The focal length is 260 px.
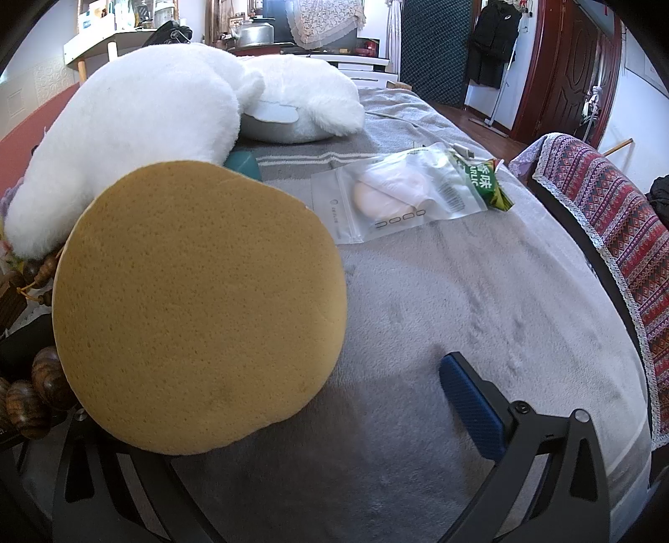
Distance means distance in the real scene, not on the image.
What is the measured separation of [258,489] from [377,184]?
185mm

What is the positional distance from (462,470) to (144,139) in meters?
0.17

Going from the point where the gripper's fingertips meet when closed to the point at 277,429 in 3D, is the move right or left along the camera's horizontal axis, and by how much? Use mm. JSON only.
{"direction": "left", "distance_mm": 21}

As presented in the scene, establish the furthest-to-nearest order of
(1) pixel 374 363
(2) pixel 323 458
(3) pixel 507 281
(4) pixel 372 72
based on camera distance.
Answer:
(4) pixel 372 72, (3) pixel 507 281, (1) pixel 374 363, (2) pixel 323 458

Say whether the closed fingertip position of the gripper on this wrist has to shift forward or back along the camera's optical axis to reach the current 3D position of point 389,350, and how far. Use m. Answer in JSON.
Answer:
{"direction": "back", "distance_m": 0.024}

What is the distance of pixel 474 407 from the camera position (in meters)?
0.07

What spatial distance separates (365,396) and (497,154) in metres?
1.85

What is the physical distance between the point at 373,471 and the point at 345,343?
56 millimetres

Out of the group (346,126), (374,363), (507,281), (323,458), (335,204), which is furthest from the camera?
(346,126)

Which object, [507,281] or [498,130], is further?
[498,130]

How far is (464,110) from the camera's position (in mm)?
2065

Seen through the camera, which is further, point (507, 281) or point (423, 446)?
point (507, 281)

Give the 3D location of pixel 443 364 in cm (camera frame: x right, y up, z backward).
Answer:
(4.7, -3.7, -9.5)

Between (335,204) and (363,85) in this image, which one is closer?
(335,204)

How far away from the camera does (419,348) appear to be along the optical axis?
106mm

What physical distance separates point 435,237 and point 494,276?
1.78 inches

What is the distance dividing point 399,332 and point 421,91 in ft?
8.99

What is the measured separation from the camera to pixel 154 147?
0.06m

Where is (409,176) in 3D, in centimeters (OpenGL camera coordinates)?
(5.4, 6.7, -15.9)

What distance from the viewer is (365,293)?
12.4 centimetres

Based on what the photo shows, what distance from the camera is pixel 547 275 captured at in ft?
0.43

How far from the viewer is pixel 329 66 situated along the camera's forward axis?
0.20 metres

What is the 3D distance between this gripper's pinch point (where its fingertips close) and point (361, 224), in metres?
0.07

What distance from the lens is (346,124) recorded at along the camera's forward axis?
0.20 meters

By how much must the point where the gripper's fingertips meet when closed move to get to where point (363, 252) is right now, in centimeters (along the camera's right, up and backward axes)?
(1.7, 4.9, -1.0)

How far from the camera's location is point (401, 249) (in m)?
0.14

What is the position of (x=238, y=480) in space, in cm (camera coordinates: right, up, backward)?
(-3.4, -7.7, -6.9)
